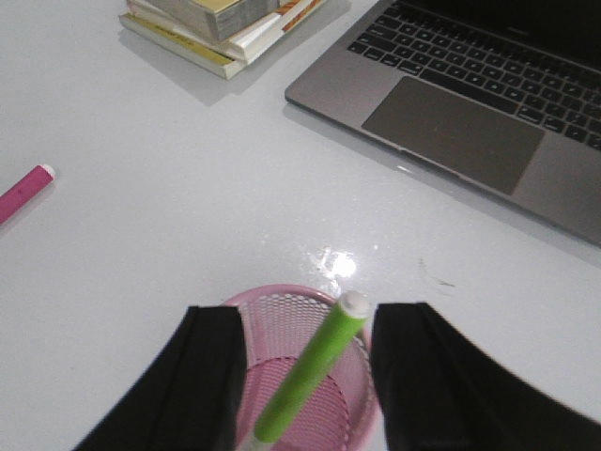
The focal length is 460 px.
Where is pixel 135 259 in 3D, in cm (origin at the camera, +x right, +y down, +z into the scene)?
(-12.0, 3.3, 34.4)

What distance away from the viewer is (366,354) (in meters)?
0.208

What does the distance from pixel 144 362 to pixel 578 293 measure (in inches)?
11.89

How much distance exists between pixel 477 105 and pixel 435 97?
0.125ft

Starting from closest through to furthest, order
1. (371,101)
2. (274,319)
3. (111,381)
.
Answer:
(274,319)
(111,381)
(371,101)

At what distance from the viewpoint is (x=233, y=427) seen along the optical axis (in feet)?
0.317

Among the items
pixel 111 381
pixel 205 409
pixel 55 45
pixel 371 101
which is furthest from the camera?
pixel 55 45

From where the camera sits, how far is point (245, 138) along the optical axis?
414mm

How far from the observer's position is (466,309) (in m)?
0.323

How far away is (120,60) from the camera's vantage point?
1.565ft

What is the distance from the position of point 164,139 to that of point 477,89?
0.957ft

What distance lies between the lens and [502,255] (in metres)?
0.346

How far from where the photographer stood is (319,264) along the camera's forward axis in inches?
13.46

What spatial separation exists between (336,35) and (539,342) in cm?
35.8

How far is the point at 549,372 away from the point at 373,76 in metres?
0.291

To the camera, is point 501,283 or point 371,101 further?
point 371,101

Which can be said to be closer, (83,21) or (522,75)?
(522,75)

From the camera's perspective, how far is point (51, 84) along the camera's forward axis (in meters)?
0.456

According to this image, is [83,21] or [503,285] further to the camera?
[83,21]

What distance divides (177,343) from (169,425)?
0.024 metres

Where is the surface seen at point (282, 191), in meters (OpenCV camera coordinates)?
(-0.013, -0.019, 0.380)

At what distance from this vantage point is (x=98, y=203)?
1.225ft

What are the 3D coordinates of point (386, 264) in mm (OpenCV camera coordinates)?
(66, 37, 342)
